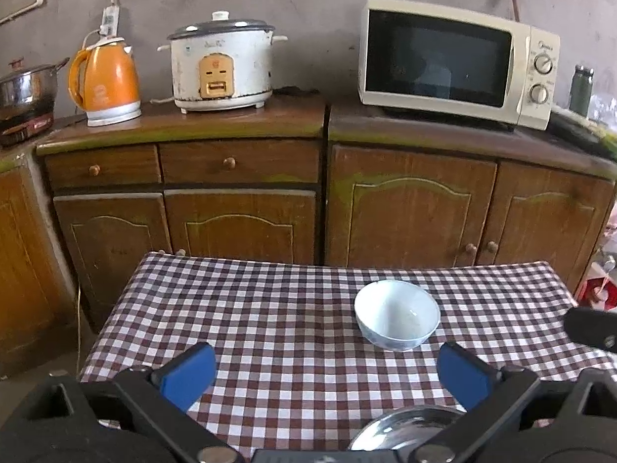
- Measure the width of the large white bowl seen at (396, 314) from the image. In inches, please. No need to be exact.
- 5 in
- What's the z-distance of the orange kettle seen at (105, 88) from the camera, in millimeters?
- 752 mm
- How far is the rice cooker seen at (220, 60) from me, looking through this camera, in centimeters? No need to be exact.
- 73 cm
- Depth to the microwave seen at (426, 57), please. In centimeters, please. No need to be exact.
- 69 cm
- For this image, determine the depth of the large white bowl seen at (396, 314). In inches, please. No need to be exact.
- 23 in
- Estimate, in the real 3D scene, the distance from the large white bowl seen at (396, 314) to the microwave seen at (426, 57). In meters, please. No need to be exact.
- 0.54 m
